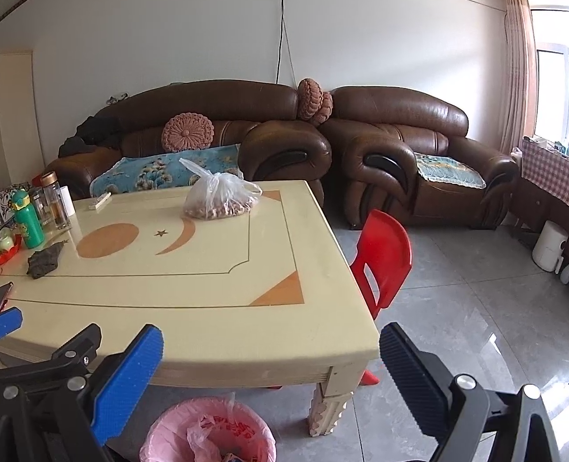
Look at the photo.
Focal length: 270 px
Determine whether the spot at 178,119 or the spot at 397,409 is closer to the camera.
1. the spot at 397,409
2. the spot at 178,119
1.
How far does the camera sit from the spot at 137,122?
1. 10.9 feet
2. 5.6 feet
2.
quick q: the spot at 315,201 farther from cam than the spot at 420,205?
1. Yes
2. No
2.
